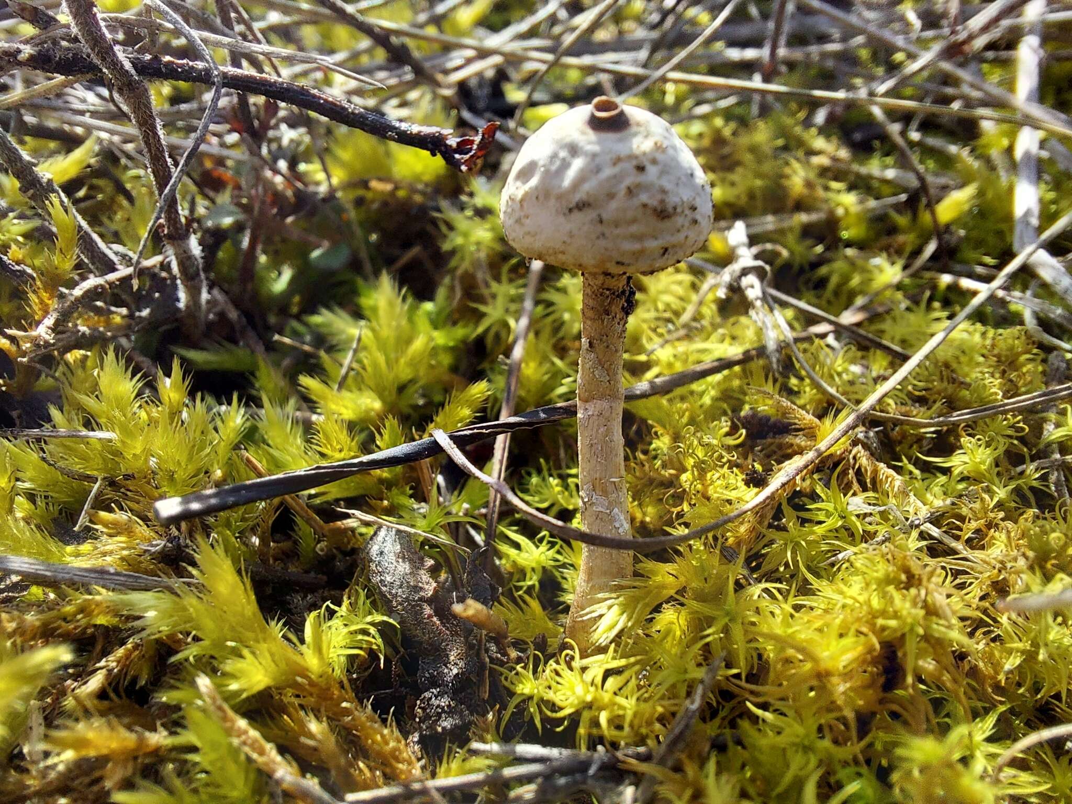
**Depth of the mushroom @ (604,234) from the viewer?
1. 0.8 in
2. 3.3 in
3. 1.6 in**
3. 1.6 in

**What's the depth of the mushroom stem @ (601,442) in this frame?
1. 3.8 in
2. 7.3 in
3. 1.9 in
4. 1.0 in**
3. 1.9 in

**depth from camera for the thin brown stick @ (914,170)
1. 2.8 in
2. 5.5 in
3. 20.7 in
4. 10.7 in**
1. 2.8 in

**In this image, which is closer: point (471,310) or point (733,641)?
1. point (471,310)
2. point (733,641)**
2. point (733,641)

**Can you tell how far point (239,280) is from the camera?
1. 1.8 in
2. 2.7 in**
2. 2.7 in

